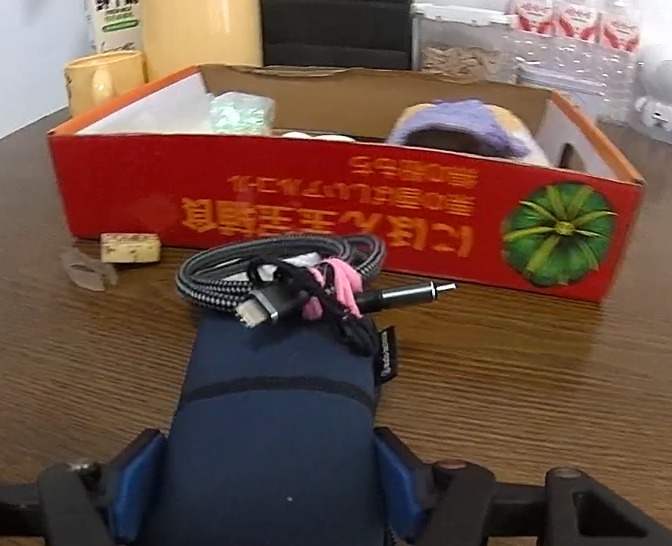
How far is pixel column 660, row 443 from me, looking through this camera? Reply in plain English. In this image, the depth of pixel column 660, row 443 is roughly 7.2in.
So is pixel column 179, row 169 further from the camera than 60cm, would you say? nope
